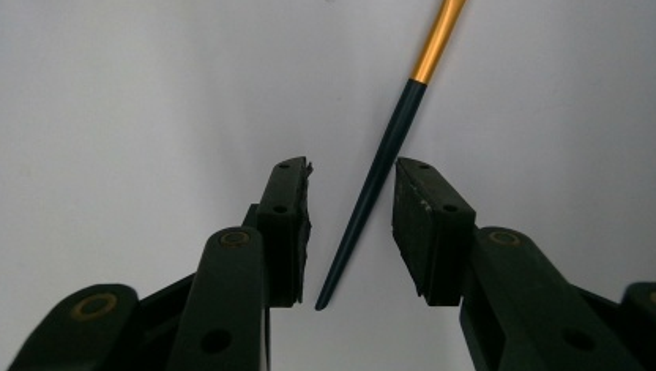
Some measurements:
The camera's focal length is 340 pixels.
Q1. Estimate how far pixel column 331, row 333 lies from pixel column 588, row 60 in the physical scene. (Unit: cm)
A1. 15.2 cm

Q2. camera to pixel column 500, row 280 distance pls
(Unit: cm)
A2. 6.1 cm

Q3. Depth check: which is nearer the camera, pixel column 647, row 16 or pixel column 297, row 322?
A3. pixel column 647, row 16

